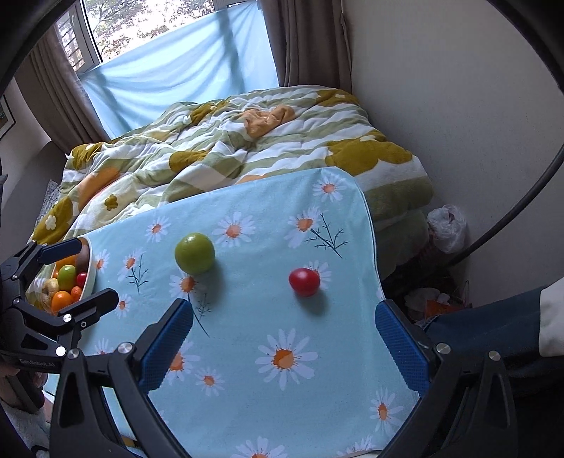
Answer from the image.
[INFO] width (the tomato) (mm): 34
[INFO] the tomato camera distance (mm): 225
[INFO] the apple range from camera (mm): 239
